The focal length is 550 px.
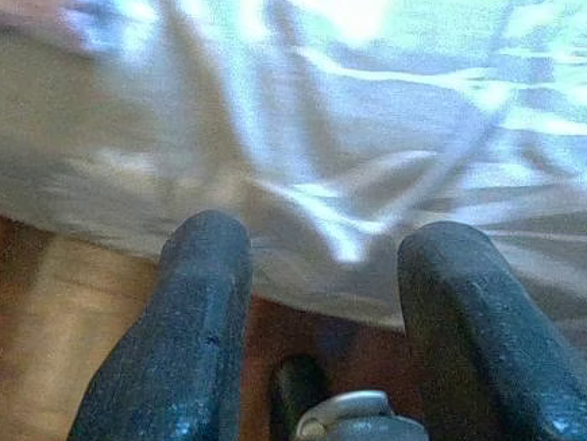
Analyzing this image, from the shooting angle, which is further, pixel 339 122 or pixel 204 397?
pixel 339 122

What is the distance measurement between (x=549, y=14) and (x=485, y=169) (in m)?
0.084

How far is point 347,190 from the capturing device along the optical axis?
27.8 centimetres

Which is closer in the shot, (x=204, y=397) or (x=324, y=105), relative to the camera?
(x=204, y=397)

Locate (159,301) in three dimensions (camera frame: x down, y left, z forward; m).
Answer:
(0.011, 0.018, 0.071)

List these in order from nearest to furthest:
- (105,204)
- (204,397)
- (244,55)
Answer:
(204,397)
(244,55)
(105,204)

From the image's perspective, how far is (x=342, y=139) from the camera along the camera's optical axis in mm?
272

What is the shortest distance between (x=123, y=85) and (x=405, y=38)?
14.1 cm

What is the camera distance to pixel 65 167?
0.982 feet

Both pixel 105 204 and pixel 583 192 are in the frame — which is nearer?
pixel 583 192

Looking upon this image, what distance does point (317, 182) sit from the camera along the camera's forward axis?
0.277m

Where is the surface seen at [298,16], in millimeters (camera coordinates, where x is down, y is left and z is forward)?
(-100, -2, 267)

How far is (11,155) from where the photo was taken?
0.298 m

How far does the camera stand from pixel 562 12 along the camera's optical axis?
0.896 ft

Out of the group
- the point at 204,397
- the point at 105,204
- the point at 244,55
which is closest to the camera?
the point at 204,397

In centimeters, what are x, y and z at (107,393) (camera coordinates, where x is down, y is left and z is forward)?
(1.9, 2.1, 6.0)

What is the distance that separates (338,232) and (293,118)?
63 mm

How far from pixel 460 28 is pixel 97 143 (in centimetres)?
19.3

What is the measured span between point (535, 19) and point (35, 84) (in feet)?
0.823

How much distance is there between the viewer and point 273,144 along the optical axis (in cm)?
27.3

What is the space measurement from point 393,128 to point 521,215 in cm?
8.0

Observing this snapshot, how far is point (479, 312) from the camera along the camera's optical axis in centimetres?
7.1

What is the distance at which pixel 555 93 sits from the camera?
271 millimetres
